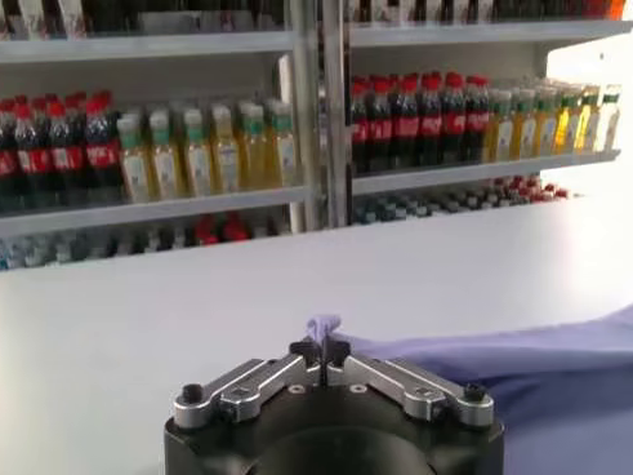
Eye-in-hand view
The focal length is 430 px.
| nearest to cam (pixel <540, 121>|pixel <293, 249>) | pixel <293, 249> |
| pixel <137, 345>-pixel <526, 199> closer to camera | pixel <137, 345> |
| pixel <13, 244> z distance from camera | 1.12 meters |
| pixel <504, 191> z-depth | 1.44 meters |
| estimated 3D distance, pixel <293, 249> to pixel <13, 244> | 1.01 meters |
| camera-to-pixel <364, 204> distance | 1.39 meters |
